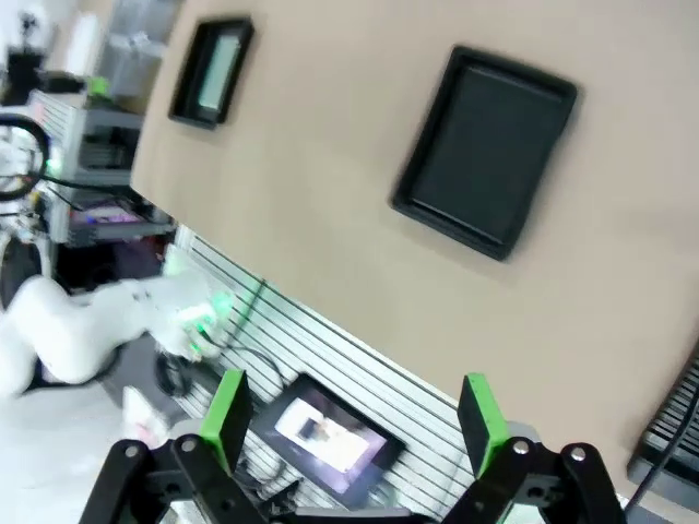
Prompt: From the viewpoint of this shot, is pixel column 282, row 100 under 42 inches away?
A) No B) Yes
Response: B

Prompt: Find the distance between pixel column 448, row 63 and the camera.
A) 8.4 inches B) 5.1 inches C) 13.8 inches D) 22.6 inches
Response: C

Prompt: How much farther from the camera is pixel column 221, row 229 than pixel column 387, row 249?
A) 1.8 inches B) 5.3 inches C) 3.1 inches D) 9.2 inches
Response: B

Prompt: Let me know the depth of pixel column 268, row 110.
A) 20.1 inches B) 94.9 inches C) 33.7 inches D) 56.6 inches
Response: A

